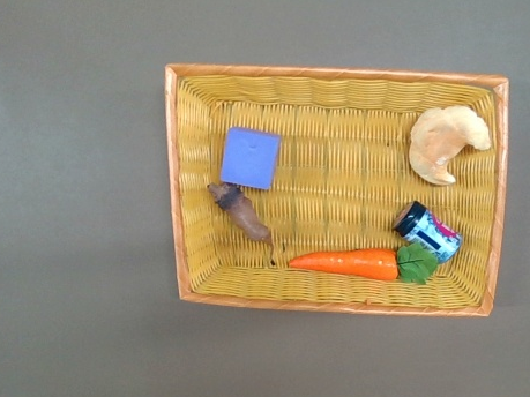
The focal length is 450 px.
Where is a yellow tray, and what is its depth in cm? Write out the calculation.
Location: (344, 178)
Edge pixels: (171, 185), (503, 195)
Apparent span = √((503 - 171)² + (195 - 185)²) = 332 px
Physical span ≈ 39.3 cm
Depth = focal length × physical span / apparent span = 450 × 39.3 / 332 = 53.3 cm
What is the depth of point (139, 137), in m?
0.589
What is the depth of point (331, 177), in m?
0.586
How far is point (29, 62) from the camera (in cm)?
57.5
